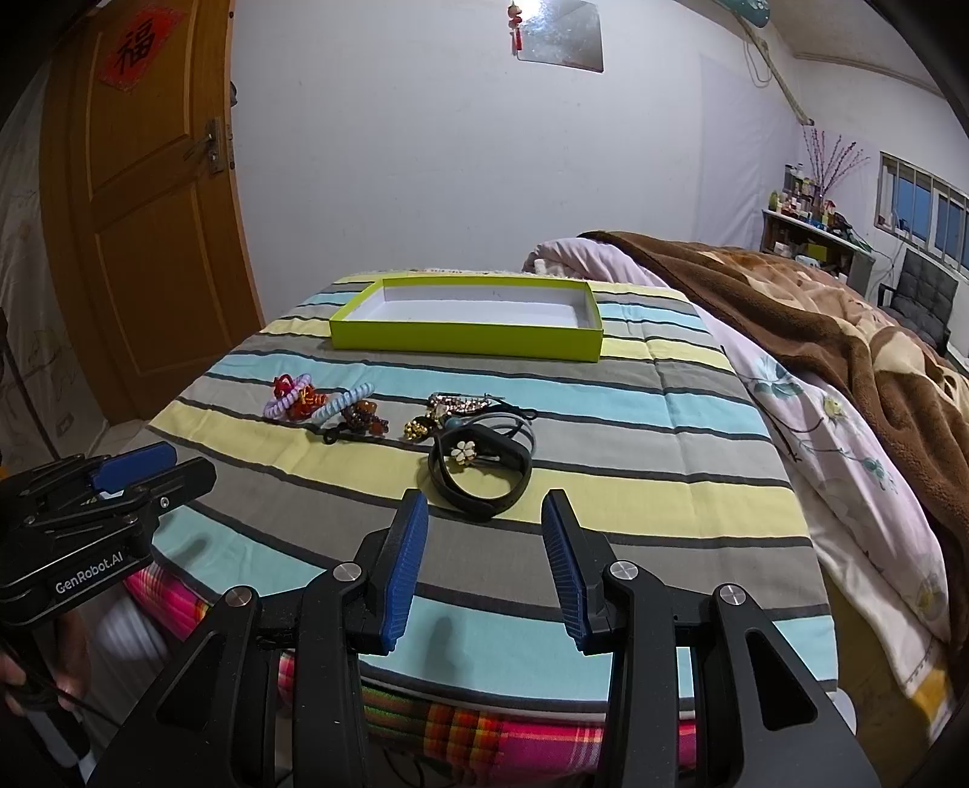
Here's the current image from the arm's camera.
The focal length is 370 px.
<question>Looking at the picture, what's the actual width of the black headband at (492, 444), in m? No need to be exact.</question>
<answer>About 0.06 m</answer>
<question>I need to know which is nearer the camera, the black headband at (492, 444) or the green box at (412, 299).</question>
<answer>The black headband</answer>
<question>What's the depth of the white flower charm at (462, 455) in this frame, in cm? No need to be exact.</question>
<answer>About 23 cm</answer>
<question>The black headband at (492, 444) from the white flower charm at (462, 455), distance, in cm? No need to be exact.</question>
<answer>About 2 cm</answer>
